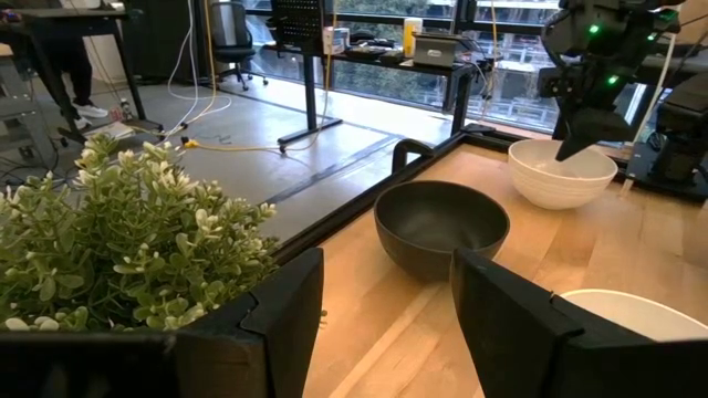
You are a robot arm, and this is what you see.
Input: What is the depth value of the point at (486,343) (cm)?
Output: 8.3
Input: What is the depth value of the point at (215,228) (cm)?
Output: 17.5
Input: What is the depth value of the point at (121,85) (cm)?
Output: 357.7
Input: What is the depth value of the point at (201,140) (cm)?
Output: 309.5
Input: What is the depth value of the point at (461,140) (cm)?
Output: 80.2
